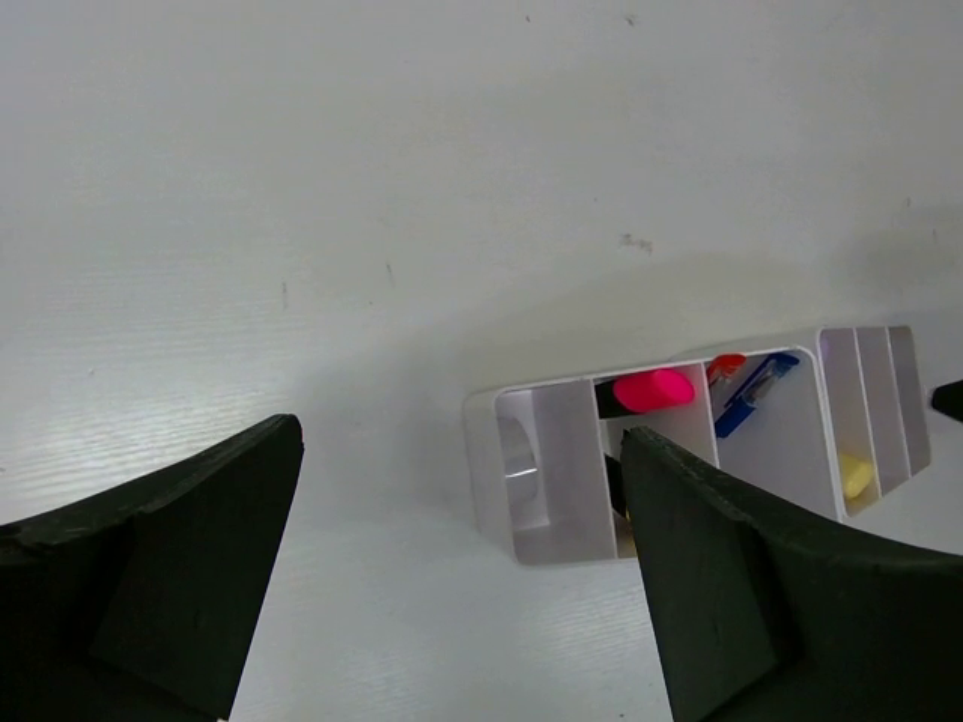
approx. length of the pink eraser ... 0.039 m
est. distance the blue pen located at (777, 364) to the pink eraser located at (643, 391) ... 0.067 m
